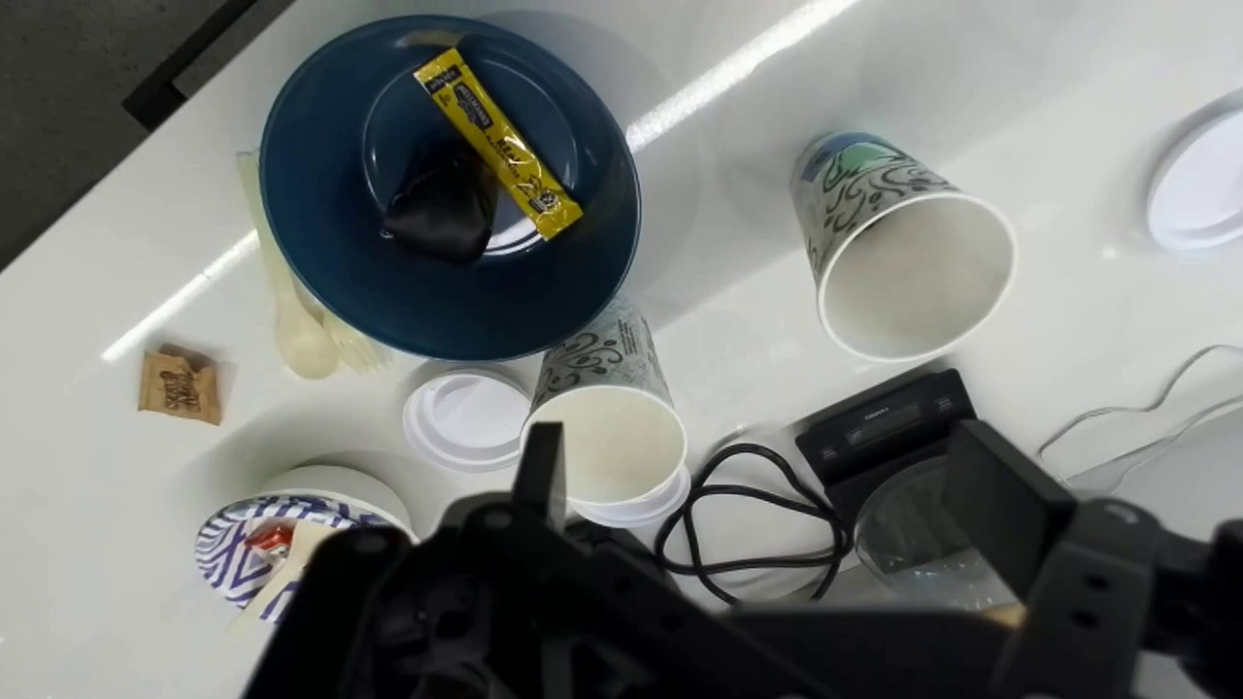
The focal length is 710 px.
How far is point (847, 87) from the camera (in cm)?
37.9
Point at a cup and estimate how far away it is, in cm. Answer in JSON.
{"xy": [913, 255], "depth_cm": 36.1}
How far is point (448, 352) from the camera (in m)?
0.380
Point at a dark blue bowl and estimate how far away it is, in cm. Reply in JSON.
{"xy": [486, 312], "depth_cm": 39.7}
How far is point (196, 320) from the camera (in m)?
0.441
